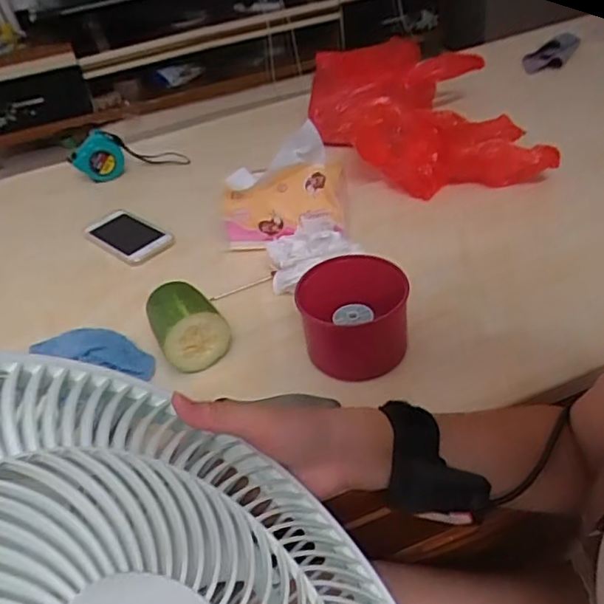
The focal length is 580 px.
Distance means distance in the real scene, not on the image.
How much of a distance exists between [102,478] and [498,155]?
23.26 inches

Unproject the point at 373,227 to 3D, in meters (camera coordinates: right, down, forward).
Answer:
(0.087, -0.090, 0.703)

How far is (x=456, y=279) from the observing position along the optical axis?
0.610m

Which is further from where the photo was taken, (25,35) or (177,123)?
(177,123)

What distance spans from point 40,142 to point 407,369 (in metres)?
1.942

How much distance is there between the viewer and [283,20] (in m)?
1.952

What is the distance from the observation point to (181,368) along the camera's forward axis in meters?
0.565

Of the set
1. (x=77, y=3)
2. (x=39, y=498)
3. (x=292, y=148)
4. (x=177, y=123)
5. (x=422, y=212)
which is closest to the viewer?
(x=39, y=498)

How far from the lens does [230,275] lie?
687 mm

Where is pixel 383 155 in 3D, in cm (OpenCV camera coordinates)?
(10.5, -18.8, 75.2)

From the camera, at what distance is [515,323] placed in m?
0.564

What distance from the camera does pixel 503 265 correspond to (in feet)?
2.057

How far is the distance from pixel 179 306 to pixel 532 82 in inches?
28.54

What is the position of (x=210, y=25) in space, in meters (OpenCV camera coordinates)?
(-0.302, -0.909, 1.923)

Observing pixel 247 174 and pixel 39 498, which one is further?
pixel 247 174

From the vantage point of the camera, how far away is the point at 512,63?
1.018 meters

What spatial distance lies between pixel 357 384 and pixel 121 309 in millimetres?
320

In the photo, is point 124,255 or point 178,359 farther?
point 124,255

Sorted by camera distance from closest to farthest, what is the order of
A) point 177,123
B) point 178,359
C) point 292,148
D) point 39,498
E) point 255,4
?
point 39,498 → point 178,359 → point 292,148 → point 255,4 → point 177,123

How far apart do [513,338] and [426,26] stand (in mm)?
1815

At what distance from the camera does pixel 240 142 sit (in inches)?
39.60

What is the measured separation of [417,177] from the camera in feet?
2.363

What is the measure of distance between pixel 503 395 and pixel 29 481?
1.262 ft
